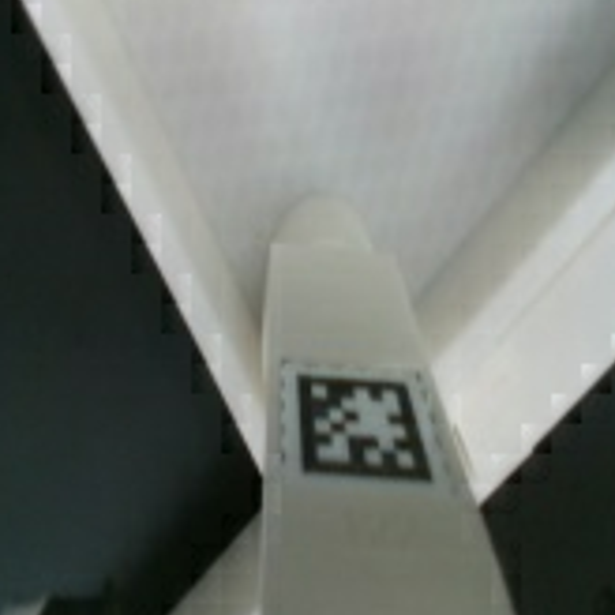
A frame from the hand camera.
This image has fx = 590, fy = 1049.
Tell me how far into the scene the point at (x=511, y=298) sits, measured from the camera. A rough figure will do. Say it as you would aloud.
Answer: fifteen centimetres
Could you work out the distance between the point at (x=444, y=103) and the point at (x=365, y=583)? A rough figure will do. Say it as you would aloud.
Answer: eleven centimetres
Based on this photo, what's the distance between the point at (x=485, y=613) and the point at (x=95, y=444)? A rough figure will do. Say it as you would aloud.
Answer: fourteen centimetres
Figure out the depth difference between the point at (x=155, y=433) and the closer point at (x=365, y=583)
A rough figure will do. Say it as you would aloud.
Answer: eleven centimetres
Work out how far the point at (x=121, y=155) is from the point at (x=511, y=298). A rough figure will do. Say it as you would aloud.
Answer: ten centimetres
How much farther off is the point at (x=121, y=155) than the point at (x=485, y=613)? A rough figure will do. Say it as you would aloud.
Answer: seven centimetres
